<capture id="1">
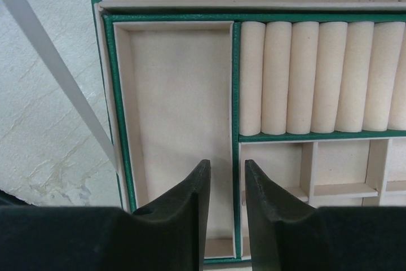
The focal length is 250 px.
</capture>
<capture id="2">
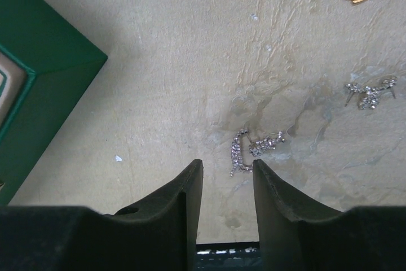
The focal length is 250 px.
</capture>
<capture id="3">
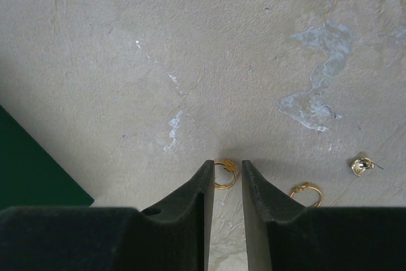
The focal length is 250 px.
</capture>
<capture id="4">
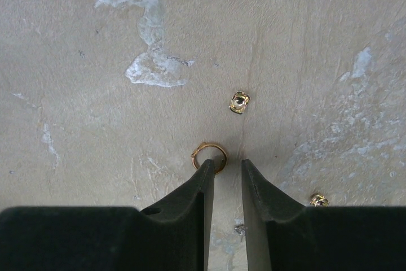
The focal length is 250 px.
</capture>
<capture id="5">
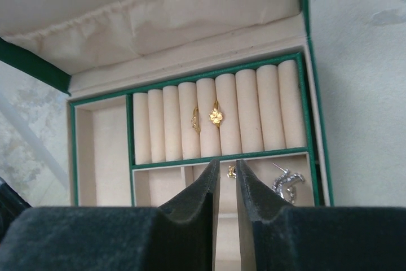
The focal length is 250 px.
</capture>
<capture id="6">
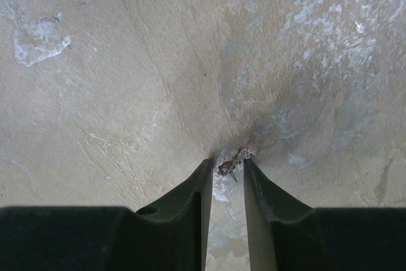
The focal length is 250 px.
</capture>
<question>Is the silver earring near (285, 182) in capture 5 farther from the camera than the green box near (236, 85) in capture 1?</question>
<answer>Yes</answer>
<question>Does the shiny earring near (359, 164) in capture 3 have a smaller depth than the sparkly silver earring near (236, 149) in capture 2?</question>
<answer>Yes</answer>
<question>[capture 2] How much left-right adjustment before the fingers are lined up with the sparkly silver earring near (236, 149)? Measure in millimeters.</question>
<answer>Right by 6 mm</answer>
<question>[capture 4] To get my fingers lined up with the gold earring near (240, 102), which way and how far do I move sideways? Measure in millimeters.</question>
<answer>Right by 7 mm</answer>
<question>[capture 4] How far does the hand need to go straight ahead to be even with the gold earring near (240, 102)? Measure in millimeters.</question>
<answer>20 mm</answer>
